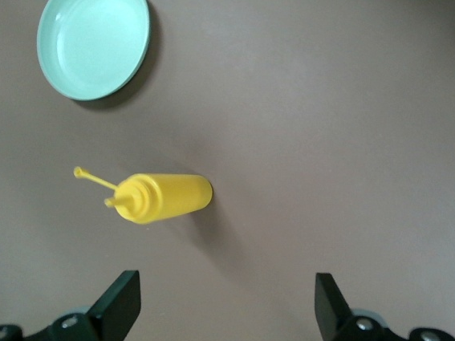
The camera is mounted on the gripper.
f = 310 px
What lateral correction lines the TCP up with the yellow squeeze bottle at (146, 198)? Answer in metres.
left 0.084 meters
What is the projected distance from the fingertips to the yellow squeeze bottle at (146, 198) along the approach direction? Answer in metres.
around 0.126 meters
